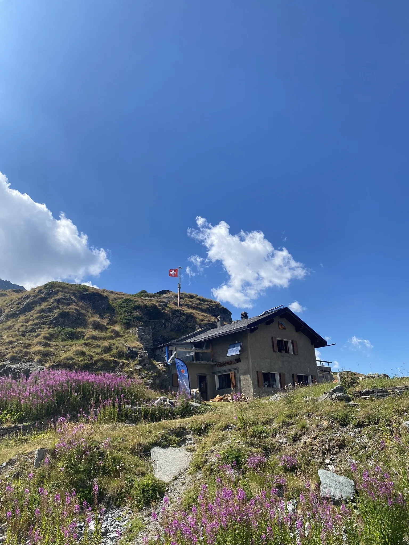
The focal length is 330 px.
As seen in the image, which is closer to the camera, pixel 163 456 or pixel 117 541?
pixel 117 541

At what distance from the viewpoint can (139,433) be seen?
10.2m

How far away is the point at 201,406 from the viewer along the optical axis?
49.2 feet

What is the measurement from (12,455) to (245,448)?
6263mm

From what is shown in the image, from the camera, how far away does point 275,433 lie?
906cm

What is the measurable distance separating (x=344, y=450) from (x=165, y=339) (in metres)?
37.1

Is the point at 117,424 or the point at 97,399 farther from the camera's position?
the point at 97,399

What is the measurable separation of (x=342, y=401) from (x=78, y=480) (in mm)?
7781

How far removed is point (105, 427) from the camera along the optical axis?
1098 cm

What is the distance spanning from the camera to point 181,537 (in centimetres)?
420

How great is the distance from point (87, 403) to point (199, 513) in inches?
396

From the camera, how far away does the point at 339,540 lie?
3.71 metres

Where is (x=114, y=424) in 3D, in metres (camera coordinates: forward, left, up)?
(11.74, 3.20, -5.42)

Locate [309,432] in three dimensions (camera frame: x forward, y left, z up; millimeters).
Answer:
(8539, -2721, -4146)

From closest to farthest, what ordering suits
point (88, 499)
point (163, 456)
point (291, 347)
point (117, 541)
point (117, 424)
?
point (117, 541), point (88, 499), point (163, 456), point (117, 424), point (291, 347)

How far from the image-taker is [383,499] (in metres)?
4.27

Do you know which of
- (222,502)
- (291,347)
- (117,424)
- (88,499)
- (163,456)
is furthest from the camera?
(291,347)

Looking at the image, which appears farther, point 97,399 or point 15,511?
point 97,399

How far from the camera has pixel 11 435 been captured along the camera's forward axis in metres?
11.4

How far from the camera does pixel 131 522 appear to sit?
19.7ft

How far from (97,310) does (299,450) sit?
130 ft

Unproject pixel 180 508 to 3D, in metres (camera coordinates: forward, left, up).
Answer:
(6.13, 0.45, -4.40)

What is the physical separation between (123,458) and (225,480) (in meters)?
3.19
